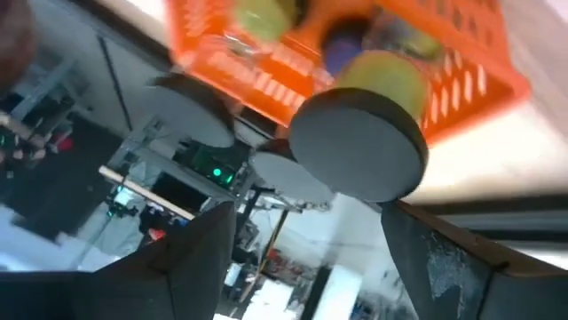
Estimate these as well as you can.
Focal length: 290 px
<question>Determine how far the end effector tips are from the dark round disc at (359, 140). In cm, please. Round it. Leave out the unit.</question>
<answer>3</answer>
